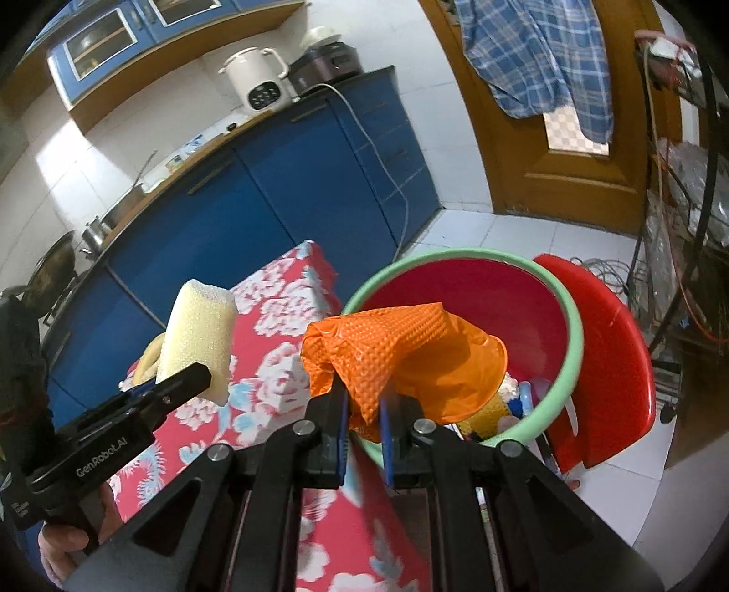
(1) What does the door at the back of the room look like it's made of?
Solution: The door looks like it is made mostly of brown wood.
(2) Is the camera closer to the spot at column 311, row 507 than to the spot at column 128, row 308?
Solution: Yes.
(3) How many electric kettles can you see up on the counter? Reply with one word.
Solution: One
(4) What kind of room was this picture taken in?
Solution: A kitchen
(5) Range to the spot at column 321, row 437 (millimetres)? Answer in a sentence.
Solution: Relative to the camera, the spot at column 321, row 437 sits at a depth of 78 mm.
